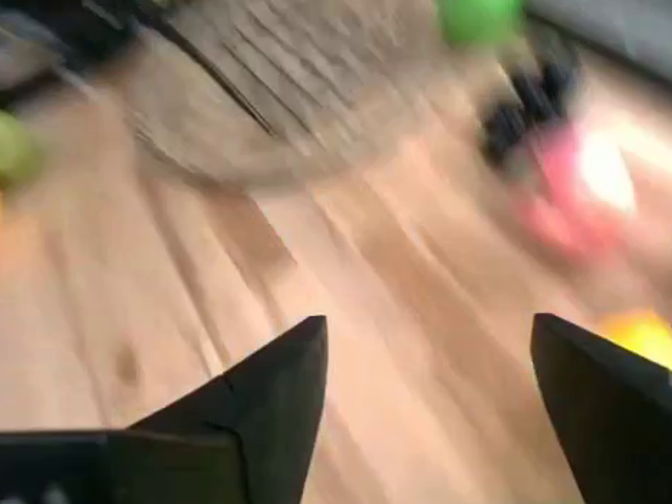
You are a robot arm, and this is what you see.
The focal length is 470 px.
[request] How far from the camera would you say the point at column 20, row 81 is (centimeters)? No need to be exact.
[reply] Approx. 64 centimeters.
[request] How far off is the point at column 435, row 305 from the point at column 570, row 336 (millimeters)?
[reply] Approx. 244 millimeters.
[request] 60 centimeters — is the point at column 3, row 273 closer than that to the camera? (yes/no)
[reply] Yes.
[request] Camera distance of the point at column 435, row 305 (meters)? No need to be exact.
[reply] Approx. 0.33 meters.
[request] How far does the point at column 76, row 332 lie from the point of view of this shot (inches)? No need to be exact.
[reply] Approx. 16 inches.
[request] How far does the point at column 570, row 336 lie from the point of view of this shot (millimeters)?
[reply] Approx. 85 millimeters.
